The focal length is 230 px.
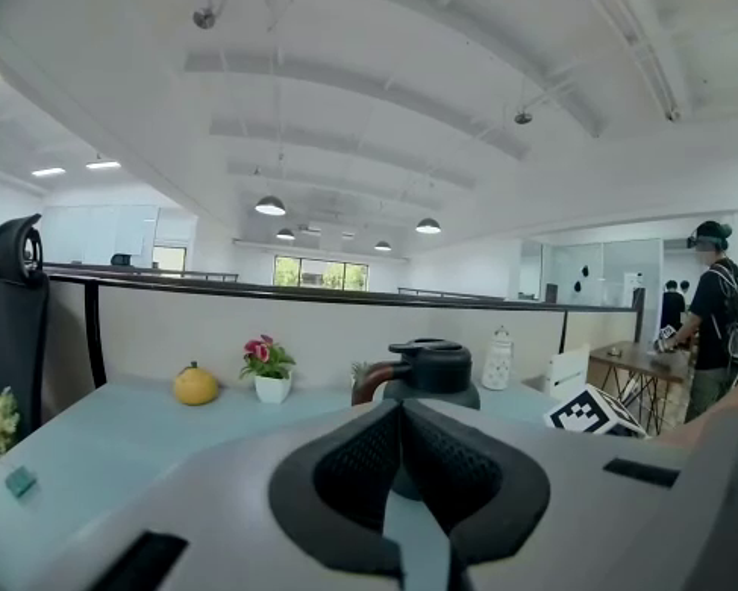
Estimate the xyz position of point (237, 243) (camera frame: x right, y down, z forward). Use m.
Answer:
(-3.511, -1.355, 5.639)

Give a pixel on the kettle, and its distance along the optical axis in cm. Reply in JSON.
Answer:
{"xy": [425, 370], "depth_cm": 26.3}

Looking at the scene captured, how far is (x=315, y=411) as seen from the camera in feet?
1.575

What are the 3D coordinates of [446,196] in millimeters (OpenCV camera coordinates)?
(1833, -2409, 5033)

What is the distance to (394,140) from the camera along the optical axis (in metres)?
3.546

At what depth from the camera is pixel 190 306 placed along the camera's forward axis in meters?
0.492

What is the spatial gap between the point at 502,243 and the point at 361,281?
11.914 ft

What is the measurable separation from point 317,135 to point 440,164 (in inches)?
93.56

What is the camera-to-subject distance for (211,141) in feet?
10.895

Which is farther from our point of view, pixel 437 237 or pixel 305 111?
pixel 437 237

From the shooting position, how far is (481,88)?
2082mm

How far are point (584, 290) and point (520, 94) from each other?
12.913ft

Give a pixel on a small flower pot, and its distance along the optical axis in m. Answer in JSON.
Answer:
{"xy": [268, 376], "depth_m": 0.490}

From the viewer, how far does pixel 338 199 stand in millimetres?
5585

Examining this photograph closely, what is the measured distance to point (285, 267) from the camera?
230.86 inches

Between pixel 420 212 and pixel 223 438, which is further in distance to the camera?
pixel 420 212

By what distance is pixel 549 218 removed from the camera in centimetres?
299.6

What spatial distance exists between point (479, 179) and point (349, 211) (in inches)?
136.50
